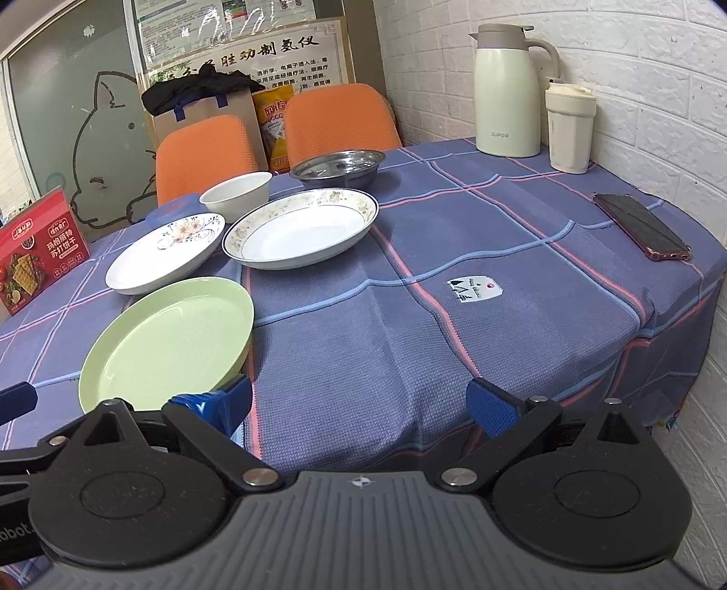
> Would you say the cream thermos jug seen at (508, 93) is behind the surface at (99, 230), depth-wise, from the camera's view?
no
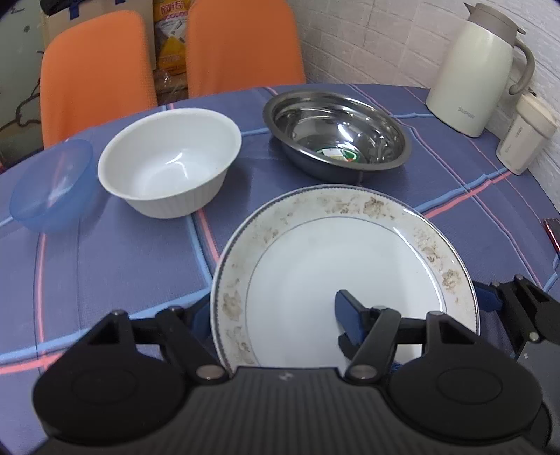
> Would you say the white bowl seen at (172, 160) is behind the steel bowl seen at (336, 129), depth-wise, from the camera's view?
no
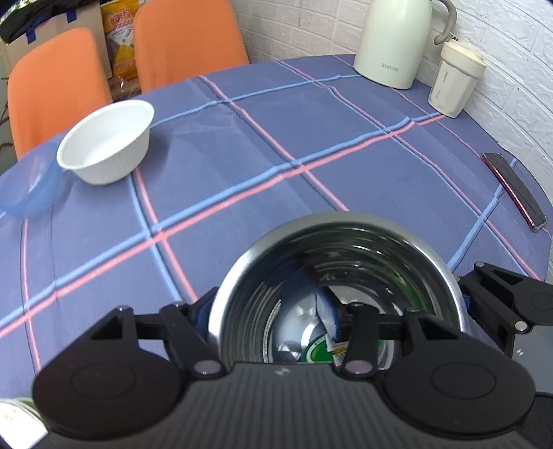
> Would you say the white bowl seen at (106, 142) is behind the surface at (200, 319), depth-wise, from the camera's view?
yes
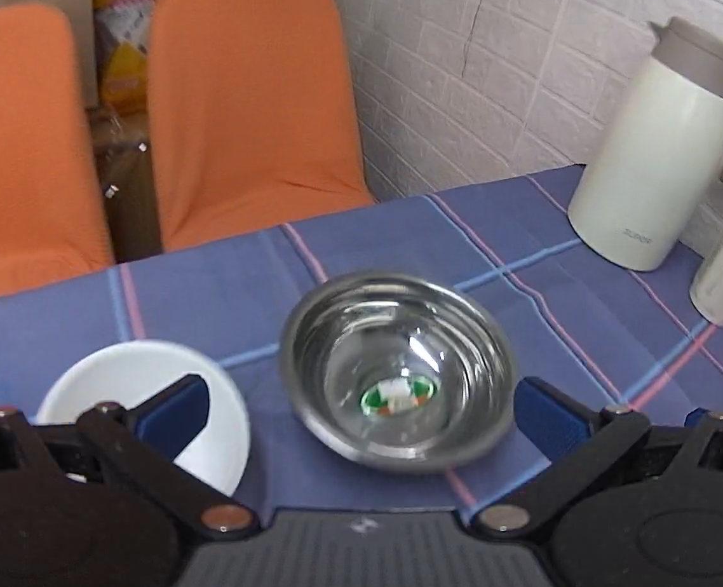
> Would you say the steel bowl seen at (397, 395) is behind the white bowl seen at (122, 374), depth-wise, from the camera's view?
yes
